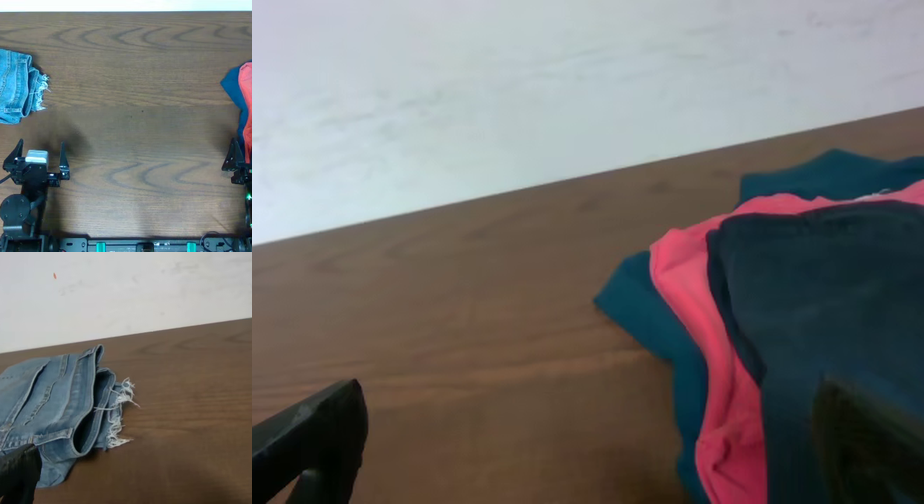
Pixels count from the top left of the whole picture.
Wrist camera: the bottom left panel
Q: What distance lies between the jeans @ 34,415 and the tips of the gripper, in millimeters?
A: 268 mm.
